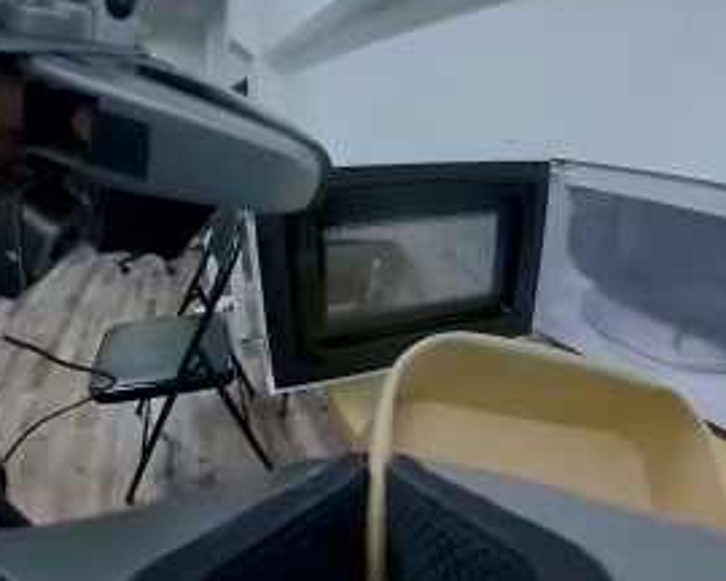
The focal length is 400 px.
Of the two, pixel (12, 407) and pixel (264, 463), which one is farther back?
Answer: Pixel (12, 407).
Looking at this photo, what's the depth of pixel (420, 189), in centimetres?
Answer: 41 centimetres.
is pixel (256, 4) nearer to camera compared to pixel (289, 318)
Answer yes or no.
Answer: No.
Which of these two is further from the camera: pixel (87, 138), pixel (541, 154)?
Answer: Pixel (541, 154).
